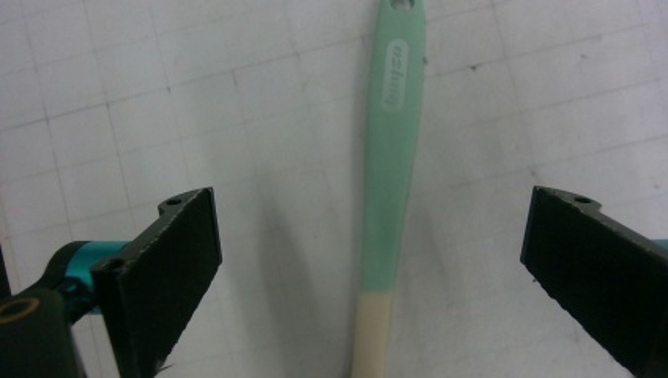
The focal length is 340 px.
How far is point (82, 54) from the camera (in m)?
0.125
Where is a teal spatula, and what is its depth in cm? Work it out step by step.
Position in the image: (396, 81)
Opposite edges: (365, 187), (407, 190)
Size in the image = √((407 - 365)² + (190 - 187)²) = 42 px
Physical size ≈ 1.5 cm
Distance = focal length × physical size / size in the image = 340 × 1.5 / 42 = 12.1 cm
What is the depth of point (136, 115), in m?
0.124
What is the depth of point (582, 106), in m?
0.118
